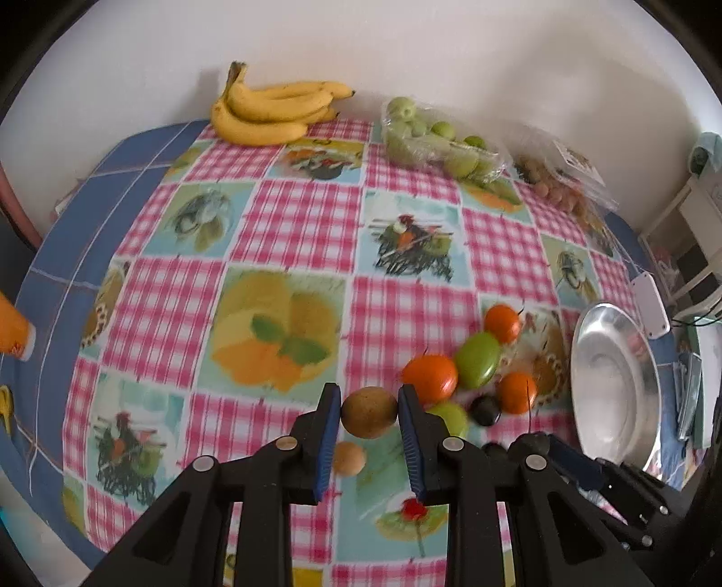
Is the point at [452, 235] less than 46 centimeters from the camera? Yes
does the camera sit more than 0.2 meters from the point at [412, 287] Yes
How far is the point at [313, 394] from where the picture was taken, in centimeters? 20.1 centimeters
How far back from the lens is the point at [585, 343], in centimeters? 25.5 centimeters
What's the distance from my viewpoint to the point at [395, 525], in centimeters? 16.4 centimeters
